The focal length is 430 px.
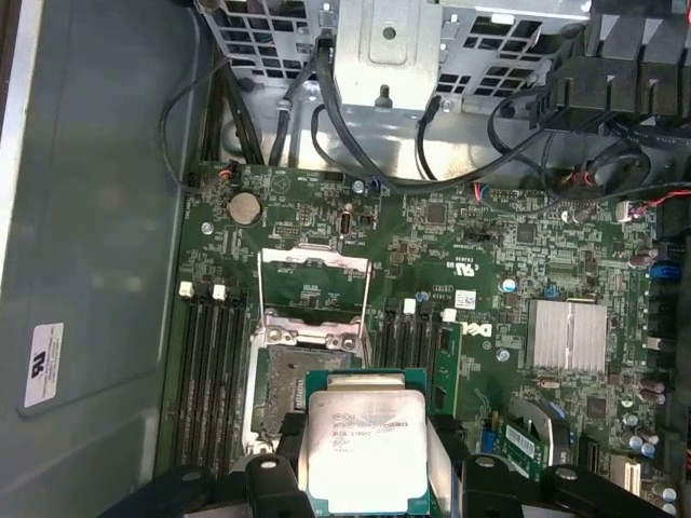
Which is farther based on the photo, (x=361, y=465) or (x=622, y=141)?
(x=622, y=141)

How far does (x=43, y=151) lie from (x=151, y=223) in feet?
0.332

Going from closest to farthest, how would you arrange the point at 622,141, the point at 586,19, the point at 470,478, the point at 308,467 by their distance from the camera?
1. the point at 470,478
2. the point at 308,467
3. the point at 586,19
4. the point at 622,141

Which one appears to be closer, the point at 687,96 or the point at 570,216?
the point at 687,96

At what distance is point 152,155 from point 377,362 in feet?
0.582

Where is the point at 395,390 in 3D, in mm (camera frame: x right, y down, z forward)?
(20, 47, 158)

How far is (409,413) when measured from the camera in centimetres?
15.4

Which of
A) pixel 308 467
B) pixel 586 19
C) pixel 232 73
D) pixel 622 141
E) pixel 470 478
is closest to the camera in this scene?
pixel 470 478

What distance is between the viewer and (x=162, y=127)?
238 millimetres

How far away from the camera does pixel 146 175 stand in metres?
0.227

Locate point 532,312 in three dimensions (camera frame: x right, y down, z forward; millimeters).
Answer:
(118, 30, 265)

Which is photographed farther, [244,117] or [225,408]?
[244,117]

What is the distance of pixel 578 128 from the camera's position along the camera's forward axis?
22.8 centimetres

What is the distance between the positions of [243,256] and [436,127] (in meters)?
0.157

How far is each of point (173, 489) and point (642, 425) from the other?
0.934ft

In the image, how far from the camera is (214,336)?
0.883 ft

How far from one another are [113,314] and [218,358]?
7.7 centimetres

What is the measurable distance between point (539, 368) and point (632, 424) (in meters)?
0.068

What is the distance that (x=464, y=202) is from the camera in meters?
0.276

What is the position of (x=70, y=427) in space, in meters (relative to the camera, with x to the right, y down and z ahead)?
(-0.117, 0.071, 0.183)

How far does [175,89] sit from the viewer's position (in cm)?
25.2

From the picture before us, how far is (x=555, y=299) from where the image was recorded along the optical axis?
27.0 centimetres

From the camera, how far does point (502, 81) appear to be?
26.6 centimetres
